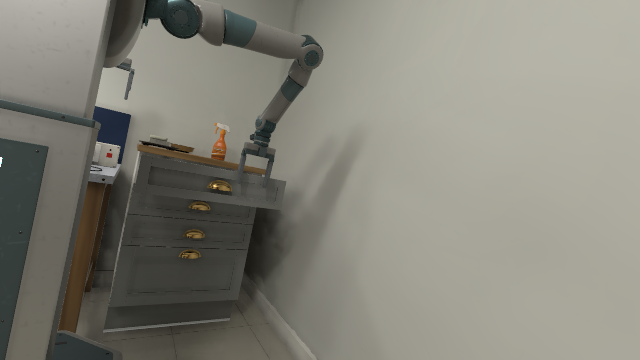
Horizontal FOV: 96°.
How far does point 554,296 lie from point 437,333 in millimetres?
346

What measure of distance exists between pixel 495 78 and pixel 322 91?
39.49 inches

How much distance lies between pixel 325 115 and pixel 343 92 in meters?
0.173

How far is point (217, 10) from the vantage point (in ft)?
2.822

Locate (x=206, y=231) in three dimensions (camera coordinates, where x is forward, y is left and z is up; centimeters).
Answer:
(151.3, 58.9, -26.7)

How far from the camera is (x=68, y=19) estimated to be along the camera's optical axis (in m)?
0.562

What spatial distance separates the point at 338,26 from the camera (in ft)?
5.515

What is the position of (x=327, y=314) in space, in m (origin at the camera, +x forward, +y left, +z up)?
(1.332, -0.034, -0.615)

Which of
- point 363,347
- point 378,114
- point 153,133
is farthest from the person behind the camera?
point 153,133

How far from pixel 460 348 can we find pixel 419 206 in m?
0.433

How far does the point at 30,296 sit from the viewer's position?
22.20 inches

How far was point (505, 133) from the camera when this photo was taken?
82.2 cm

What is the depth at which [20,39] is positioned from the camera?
0.530 metres

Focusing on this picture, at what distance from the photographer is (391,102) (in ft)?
4.000

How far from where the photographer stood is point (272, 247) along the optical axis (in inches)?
75.06

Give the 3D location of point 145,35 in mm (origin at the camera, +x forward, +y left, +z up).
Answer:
(1752, 1050, 869)

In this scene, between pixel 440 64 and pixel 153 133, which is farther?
pixel 153 133

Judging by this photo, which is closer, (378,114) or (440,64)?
(440,64)

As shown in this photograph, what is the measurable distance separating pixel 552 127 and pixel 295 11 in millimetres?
2058

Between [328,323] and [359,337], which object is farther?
[328,323]

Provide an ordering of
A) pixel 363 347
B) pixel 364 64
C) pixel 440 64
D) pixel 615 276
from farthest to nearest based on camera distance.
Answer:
pixel 364 64 → pixel 363 347 → pixel 440 64 → pixel 615 276

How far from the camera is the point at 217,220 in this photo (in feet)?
5.015

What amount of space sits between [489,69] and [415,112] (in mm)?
276
